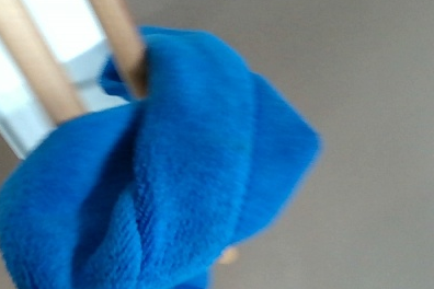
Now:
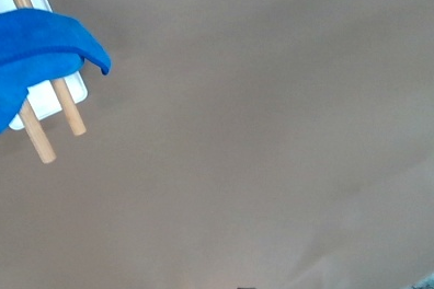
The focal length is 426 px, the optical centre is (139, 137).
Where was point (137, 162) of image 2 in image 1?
[256, 245]
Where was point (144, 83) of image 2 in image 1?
hidden
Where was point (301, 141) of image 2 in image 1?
out of view
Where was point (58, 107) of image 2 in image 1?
hidden
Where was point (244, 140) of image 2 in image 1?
[383, 184]
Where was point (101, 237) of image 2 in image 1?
out of view
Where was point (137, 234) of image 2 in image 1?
out of view
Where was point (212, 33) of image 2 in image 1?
[347, 47]
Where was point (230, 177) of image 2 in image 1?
[366, 235]
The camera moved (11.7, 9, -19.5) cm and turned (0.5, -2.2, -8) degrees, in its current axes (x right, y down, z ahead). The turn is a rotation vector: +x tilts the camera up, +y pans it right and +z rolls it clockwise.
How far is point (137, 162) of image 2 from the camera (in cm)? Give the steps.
Same point in image 1: (256, 245)
Lens distortion: small
Without the rotation = (256, 245) rotated by (-0.5, 2.2, 8) degrees = (257, 267)
Parallax in x = 257 − 137 = 120 px
Pixels from centre = 257 − 139 = 118 px
Depth = (focal length × move right − pixels from centre × move ahead) ÷ parallax = (426 × 11.7 − 118 × (-19.5)) ÷ 120 = (4984.2 − (-2301)) ÷ 120 = 7285.2 ÷ 120 = 60.7 cm
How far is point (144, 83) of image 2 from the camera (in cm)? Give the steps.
Same point in image 1: hidden, so can't triangulate
Depth ≈ 56.9 cm
